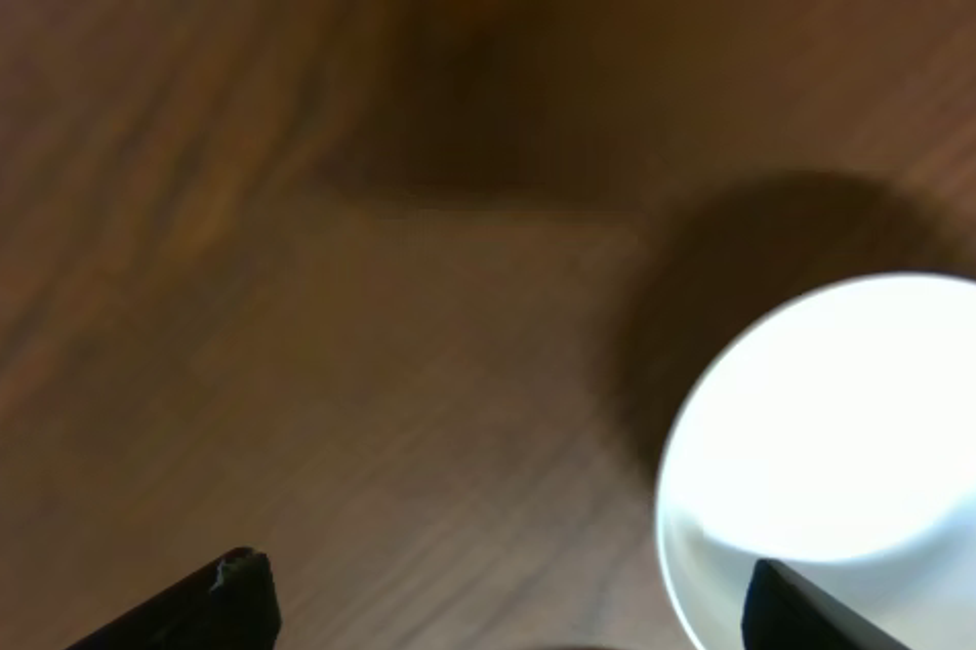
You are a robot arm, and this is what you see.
* **gripper tip distance to the white cup:** 0.171 m.
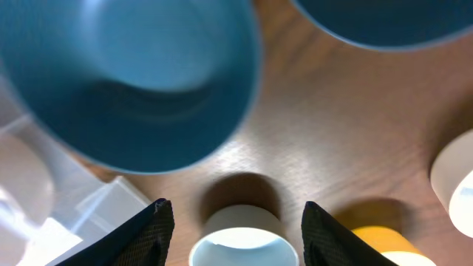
* **gripper tip distance to the light blue cup at pixel (131, 72):** 0.177 m.
